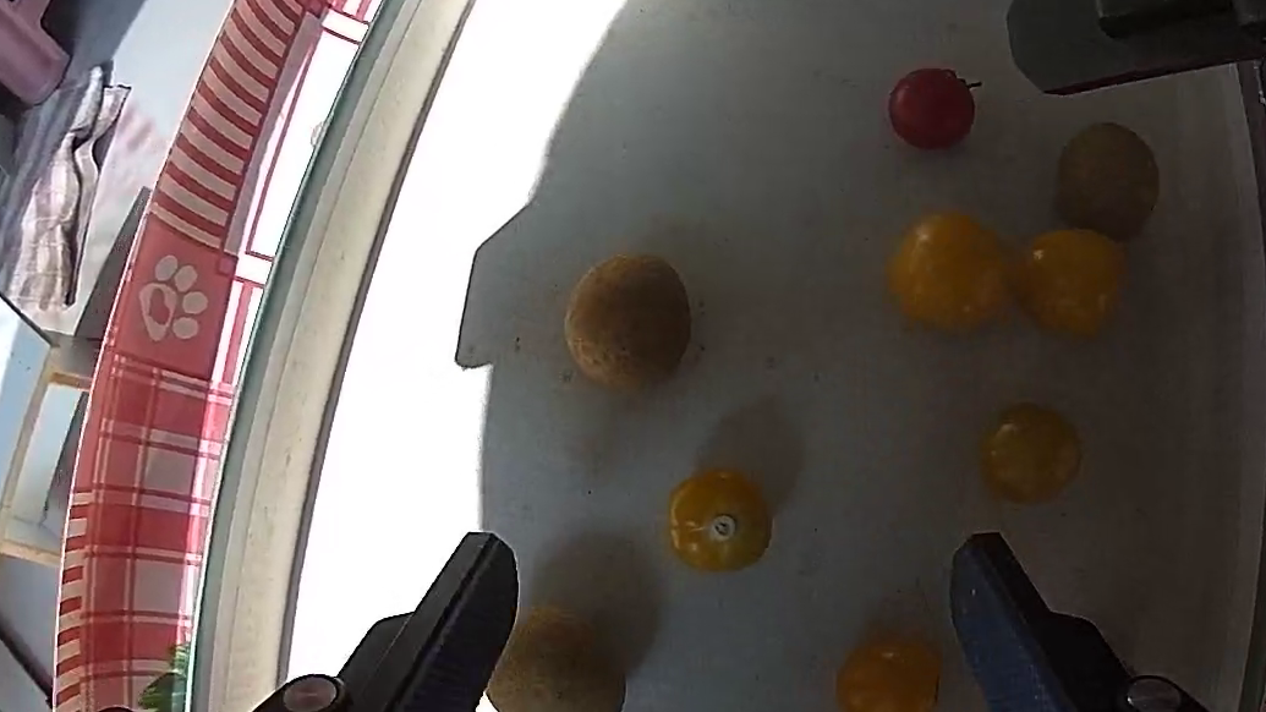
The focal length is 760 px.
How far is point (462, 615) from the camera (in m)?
0.088
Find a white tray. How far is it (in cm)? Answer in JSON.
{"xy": [680, 38], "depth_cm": 17.8}
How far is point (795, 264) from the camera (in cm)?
16.4
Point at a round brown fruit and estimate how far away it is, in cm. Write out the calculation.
Pixel: (626, 324)
Edge pixels: (627, 256), (627, 389)
Apparent size = 389 - 256 = 133 px
True size ~ 2.5 cm
Depth = focal length * true size / apparent size = 760 * 2.5 / 133 = 14.3 cm
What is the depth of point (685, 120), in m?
0.172
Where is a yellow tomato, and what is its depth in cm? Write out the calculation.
Pixel: (722, 524)
Edge pixels: (669, 520), (769, 520)
Apparent size = 769 - 669 = 100 px
True size ~ 1.8 cm
Depth = focal length * true size / apparent size = 760 * 1.8 / 100 = 13.7 cm
